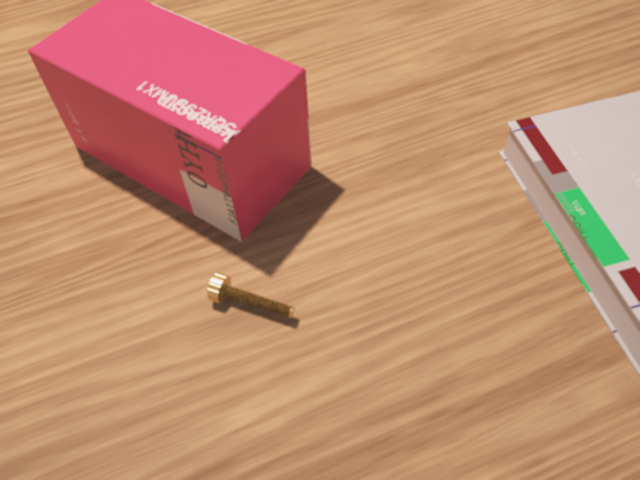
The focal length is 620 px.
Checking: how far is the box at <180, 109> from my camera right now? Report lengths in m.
0.293m
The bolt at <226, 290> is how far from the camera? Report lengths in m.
0.307m
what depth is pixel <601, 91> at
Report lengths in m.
0.394m
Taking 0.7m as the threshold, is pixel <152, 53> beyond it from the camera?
no
